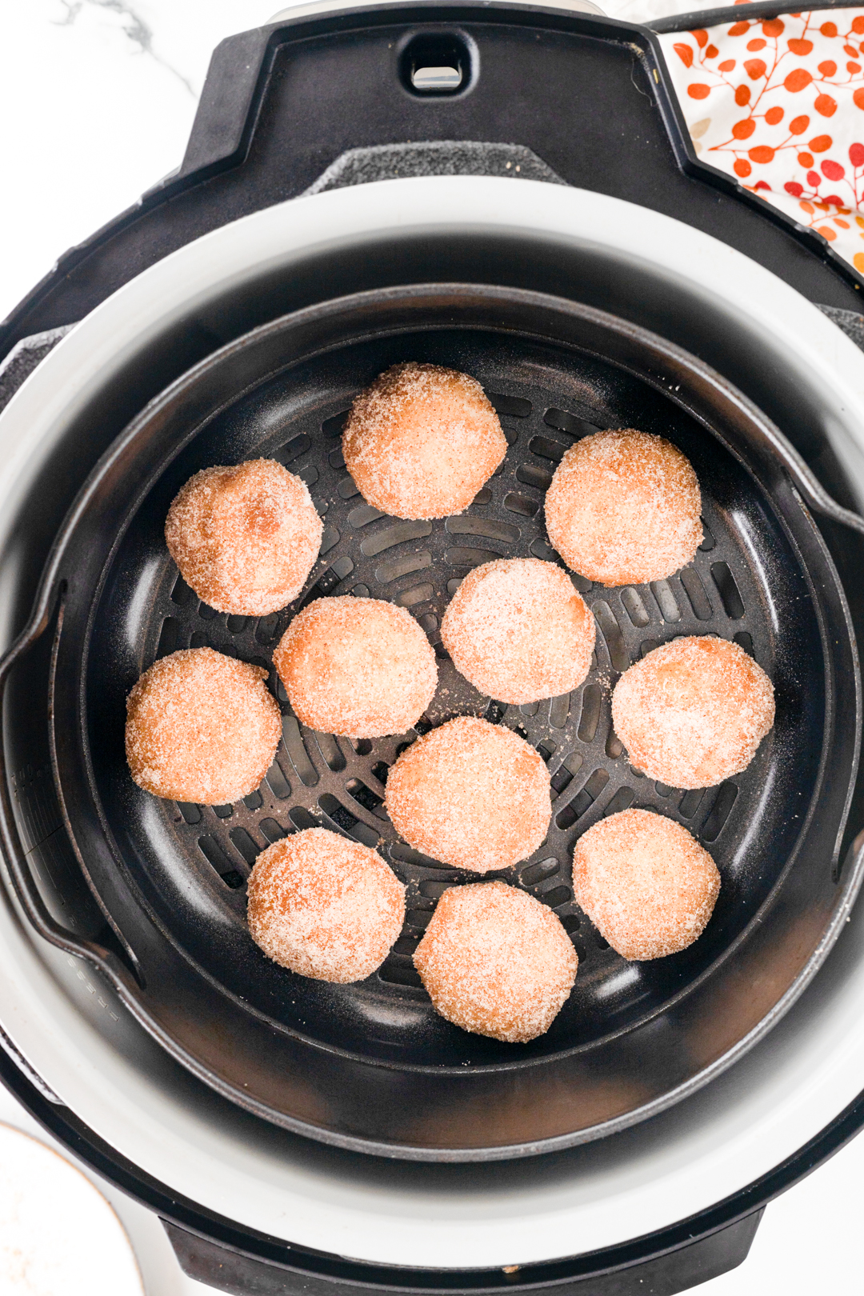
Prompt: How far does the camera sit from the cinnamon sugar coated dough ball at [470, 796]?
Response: 35.1 centimetres

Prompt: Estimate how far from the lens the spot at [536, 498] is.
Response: 37.4 centimetres

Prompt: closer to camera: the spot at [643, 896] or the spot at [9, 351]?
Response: the spot at [9, 351]

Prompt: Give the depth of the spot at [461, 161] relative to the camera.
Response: 30.0 centimetres

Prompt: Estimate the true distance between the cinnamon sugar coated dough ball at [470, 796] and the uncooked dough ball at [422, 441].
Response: 10.3 centimetres

